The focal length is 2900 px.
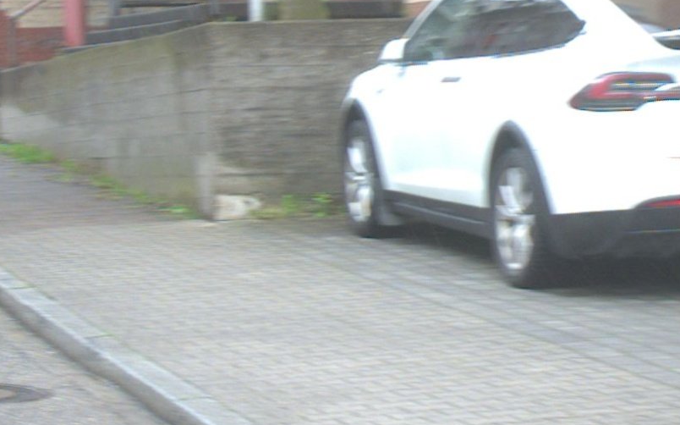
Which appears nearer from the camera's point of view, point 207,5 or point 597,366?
point 597,366

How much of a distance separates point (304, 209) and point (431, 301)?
3819 mm

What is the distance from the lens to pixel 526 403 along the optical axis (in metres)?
11.7

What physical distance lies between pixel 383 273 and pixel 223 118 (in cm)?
264

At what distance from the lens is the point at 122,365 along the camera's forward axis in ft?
44.4

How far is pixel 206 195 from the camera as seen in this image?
65.0 ft

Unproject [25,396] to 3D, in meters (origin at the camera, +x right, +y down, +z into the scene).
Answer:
(-1.43, 0.83, 13.19)

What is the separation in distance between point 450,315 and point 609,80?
1.50 meters

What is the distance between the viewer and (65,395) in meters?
13.2

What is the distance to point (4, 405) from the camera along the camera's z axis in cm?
1276

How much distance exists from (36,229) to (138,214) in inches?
46.1

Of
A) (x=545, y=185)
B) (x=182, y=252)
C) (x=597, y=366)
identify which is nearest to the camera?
(x=597, y=366)

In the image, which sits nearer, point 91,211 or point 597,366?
point 597,366

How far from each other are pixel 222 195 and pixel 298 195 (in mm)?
544

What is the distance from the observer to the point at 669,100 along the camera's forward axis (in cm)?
1396

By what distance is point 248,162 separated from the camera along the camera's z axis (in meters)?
19.0

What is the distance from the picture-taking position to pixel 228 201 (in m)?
19.2

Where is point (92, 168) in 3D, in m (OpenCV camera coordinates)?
(-2.11, -0.38, 24.73)

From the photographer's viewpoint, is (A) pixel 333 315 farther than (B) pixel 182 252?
No

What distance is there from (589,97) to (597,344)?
1.39m

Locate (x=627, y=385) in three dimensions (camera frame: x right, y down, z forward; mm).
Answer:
(1198, 714, 12131)

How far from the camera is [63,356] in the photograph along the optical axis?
572 inches

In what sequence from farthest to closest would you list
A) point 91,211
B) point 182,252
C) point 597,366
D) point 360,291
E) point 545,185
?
point 91,211, point 182,252, point 360,291, point 545,185, point 597,366
